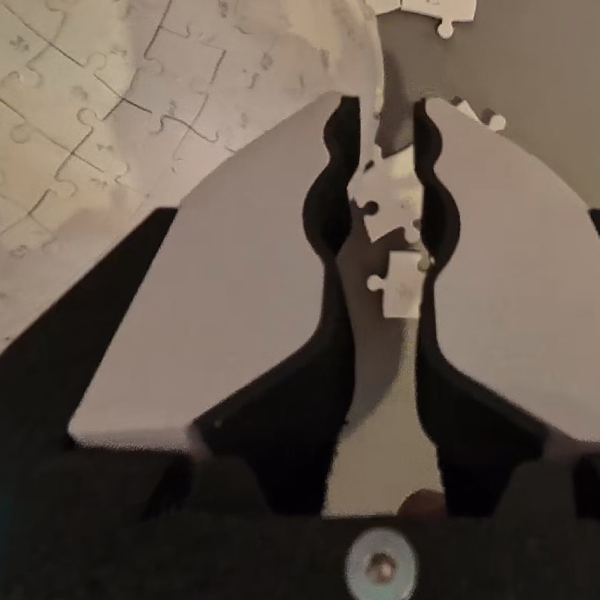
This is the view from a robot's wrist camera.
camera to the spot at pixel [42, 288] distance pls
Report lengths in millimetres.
About 182 mm
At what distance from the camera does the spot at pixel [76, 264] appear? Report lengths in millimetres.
About 192 mm
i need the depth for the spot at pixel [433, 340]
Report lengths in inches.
About 2.9 in
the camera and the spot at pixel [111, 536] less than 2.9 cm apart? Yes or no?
No
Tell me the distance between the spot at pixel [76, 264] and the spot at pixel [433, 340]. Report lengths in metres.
About 0.143 m
